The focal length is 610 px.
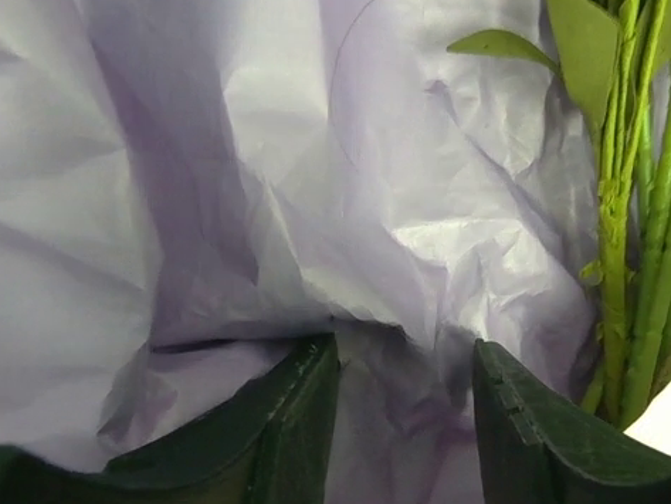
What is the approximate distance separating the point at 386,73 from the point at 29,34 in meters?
0.076

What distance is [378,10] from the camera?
0.493 ft

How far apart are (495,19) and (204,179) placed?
0.085 meters

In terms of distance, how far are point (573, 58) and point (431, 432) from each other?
105 millimetres

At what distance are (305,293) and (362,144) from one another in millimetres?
38

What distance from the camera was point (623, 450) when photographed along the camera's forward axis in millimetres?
74

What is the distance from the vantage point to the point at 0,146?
0.134m

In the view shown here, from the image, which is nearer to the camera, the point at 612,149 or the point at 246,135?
the point at 246,135

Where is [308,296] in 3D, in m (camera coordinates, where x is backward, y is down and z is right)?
(-0.142, 0.010, -0.006)

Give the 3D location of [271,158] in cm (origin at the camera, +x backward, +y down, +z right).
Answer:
(-13.8, -2.0, -1.3)

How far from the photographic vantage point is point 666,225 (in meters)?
0.168

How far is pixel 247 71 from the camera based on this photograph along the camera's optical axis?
135 mm

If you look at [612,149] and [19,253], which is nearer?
[19,253]

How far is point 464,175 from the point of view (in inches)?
6.29

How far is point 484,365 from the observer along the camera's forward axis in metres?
0.120

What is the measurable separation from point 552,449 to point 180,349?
9.9 centimetres

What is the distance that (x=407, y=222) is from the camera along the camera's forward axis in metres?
0.153

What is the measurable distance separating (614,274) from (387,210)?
0.071 meters

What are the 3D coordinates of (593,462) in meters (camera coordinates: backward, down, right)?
(-0.070, 0.026, 0.031)

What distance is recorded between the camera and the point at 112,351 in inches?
5.78
